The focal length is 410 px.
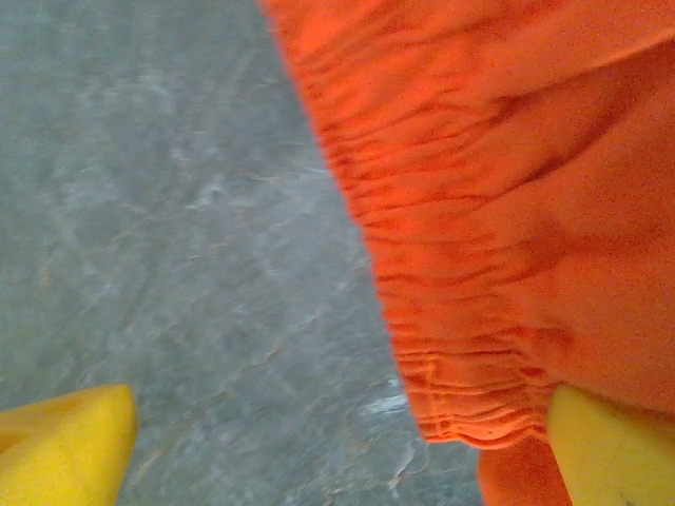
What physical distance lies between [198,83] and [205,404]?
0.20 metres

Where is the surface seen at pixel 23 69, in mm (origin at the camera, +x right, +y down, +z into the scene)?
(-215, -122, 276)

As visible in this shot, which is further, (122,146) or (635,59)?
(122,146)

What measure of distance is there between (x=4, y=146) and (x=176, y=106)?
0.19 meters

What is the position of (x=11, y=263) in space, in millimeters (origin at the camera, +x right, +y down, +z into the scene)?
(-285, 12, 351)

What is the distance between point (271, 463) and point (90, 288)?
0.607 feet

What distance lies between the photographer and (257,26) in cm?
19.0

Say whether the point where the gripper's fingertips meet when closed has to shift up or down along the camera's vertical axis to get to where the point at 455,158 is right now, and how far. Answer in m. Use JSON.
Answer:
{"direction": "up", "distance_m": 0.070}

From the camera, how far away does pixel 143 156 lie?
0.24 meters

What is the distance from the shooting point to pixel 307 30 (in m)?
0.18

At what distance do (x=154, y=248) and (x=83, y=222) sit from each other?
71 mm

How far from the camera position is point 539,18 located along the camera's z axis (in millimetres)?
131

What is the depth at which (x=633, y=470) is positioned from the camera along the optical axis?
6.9 cm

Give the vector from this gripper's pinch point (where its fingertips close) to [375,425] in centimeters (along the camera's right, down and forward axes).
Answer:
(1.8, 5.9, 12.6)

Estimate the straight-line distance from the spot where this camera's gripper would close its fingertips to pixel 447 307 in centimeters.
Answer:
8.5

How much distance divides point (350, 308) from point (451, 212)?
0.247ft

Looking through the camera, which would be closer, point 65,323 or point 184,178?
point 184,178

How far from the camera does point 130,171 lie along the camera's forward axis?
25.5 centimetres

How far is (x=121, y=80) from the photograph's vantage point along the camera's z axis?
23.8 centimetres

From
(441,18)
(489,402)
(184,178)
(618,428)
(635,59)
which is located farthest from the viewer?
(184,178)

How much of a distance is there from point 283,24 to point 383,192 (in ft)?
0.29

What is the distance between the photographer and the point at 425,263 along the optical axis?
0.17 metres

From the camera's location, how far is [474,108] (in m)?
0.15

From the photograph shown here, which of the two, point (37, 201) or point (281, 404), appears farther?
point (37, 201)

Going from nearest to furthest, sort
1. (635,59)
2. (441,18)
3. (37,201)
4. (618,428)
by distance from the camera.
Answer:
1. (618,428)
2. (635,59)
3. (441,18)
4. (37,201)

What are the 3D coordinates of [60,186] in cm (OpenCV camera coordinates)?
(-20.0, -4.5, 29.1)

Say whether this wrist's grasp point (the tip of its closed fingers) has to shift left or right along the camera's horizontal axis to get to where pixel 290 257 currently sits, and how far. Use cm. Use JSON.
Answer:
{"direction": "left", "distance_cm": 2.7}
